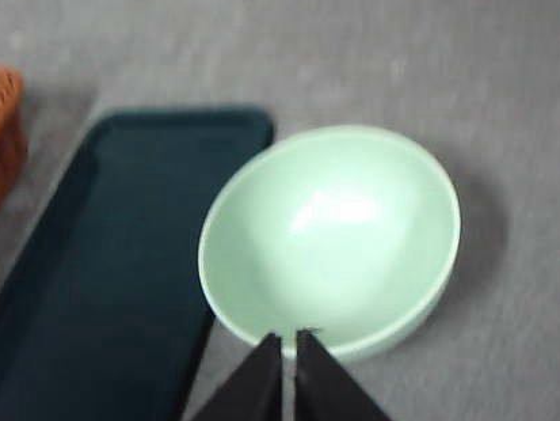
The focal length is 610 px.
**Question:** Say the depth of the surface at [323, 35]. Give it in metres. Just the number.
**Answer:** 0.48

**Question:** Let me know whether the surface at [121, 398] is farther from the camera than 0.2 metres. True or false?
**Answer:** True.

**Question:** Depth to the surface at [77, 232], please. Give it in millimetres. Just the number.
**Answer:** 443

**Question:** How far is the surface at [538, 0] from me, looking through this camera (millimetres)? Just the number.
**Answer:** 430

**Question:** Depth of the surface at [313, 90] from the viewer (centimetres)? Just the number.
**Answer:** 45

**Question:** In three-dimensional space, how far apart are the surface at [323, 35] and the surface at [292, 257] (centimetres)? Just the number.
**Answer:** 20

